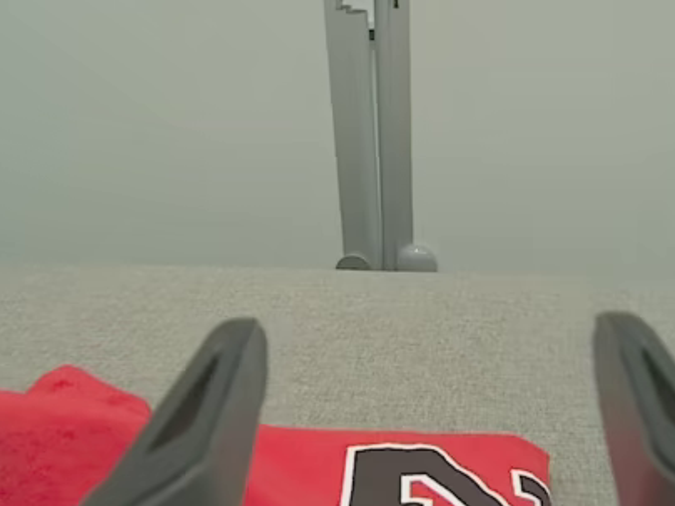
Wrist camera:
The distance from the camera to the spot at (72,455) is 10.5 inches.
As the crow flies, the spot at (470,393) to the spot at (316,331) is 3.7 inches.
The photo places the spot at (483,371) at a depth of 14.8 inches.
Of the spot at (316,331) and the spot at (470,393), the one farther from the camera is the spot at (316,331).
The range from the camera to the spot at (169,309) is 18.0 inches.
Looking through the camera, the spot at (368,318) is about 17.0 inches away.
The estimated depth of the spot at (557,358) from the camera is 15.1 inches.
